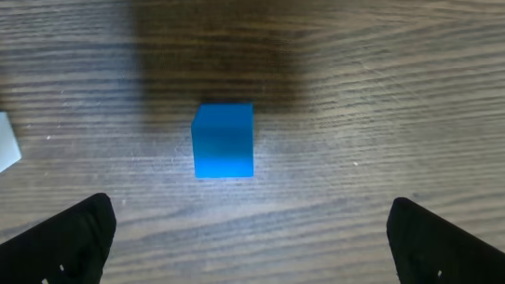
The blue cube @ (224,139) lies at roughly 12.6 cm from the camera.
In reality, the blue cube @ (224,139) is 2.5 cm wide.
